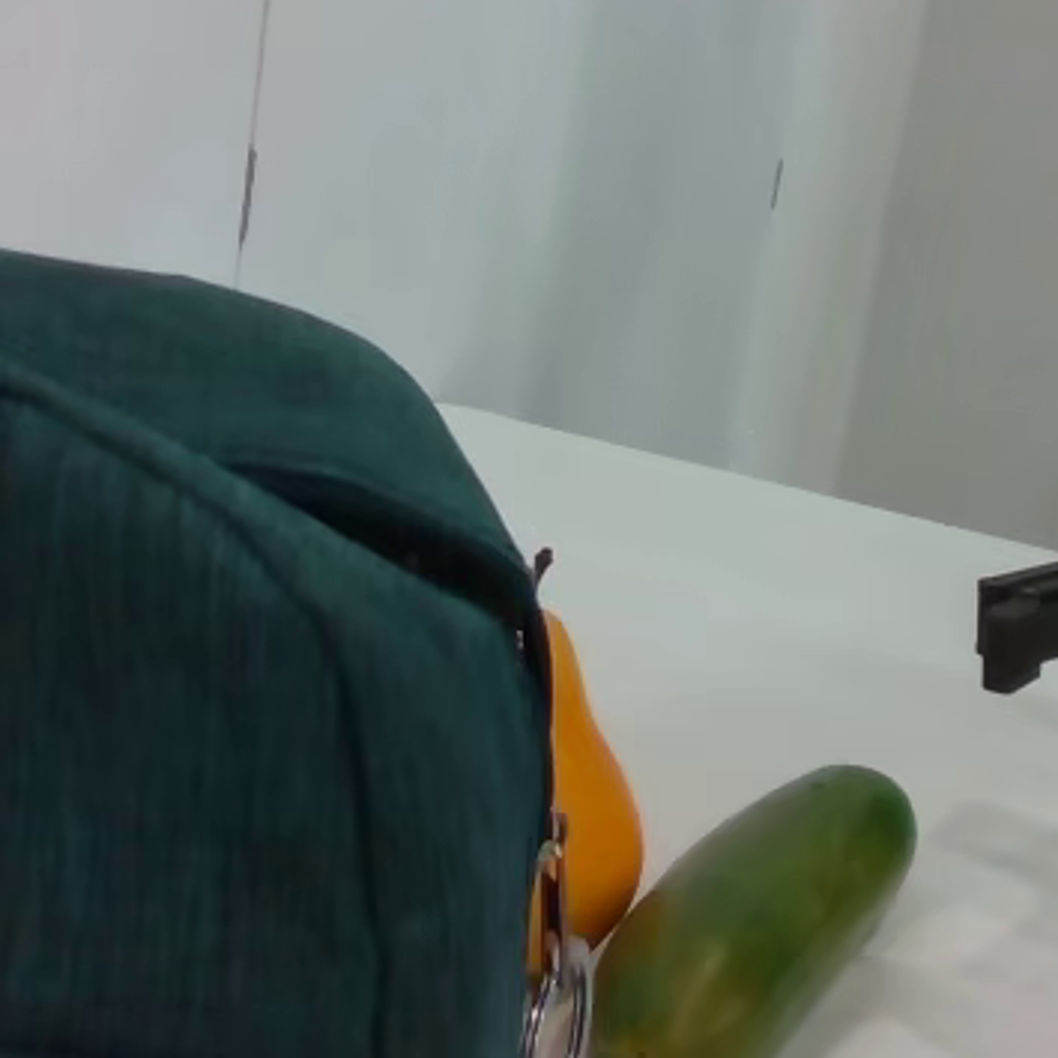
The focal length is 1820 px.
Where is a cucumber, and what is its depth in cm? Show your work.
Position in the image: (718, 963)
Edge pixels: (668, 873), (821, 993)
Apparent size = √((821 − 668)² + (993 − 873)²) = 194 px
Physical size ≈ 4.5 cm
Distance from the camera = focal length × physical size ÷ apparent size = 1820 × 4.5 ÷ 194 = 42.2 cm
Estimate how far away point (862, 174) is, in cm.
162.2
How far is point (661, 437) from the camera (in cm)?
137.5
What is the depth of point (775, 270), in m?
1.492
